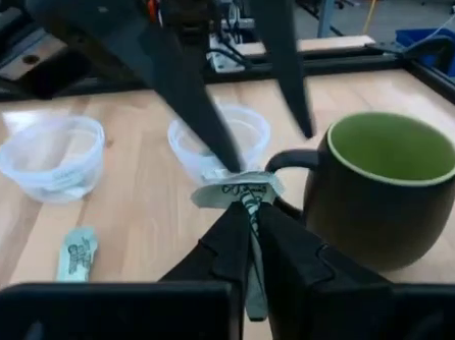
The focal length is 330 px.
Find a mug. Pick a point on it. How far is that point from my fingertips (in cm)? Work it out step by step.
Where the fingertips would meet: at (249, 214), depth ≈ 10.9 cm
Mug: at (384, 163), depth ≈ 26.4 cm
Forward = object depth - fingertip depth = 26.4 - 10.9 = 15.5 cm
Right of the fingertips ≈ 12.3 cm
Down from the fingertips ≈ -1.5 cm
Distance = √(forward² + right² + down²) = √(15.5² + 12.3² + (-1.5)²) = 19.8 cm
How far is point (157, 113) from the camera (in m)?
0.481
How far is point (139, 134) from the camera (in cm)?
43.9
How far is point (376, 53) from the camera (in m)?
0.581
